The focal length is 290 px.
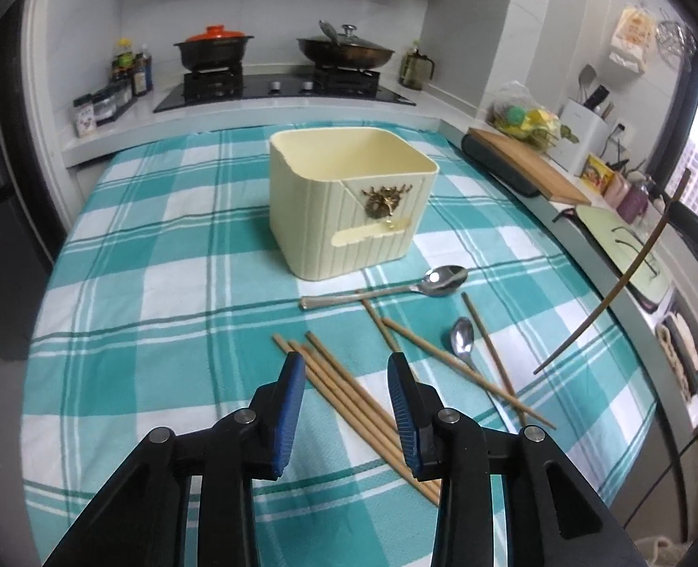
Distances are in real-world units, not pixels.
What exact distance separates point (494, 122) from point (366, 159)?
78.6 cm

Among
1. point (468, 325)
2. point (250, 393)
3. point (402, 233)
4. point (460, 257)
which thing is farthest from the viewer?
point (460, 257)

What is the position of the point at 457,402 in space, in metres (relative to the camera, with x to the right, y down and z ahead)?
(0.101, 0.110, 0.242)

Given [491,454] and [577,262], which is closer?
[491,454]

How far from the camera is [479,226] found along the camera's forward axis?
1.448 ft

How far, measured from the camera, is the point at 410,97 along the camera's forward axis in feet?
2.770

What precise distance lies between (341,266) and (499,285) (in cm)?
21.8

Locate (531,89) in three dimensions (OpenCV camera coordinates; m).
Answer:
(0.660, -0.698, 0.717)

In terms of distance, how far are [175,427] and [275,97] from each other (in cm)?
72.6

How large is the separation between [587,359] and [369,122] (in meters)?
0.688

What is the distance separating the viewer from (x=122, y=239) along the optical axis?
0.305 meters

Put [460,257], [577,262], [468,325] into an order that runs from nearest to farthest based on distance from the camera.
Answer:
[468,325] → [460,257] → [577,262]

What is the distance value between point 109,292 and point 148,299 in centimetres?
6.1

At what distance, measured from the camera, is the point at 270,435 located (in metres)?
0.067

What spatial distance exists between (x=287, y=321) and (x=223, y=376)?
0.268ft

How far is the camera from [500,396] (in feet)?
0.814

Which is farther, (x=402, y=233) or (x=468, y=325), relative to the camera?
(x=402, y=233)

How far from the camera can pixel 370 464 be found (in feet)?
0.647

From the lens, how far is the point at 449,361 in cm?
26.7

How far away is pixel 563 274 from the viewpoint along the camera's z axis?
410 millimetres

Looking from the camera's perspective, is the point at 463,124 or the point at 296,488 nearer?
the point at 296,488

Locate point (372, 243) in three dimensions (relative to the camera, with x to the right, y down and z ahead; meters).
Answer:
(0.025, -0.043, 0.307)

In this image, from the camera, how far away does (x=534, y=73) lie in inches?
26.57
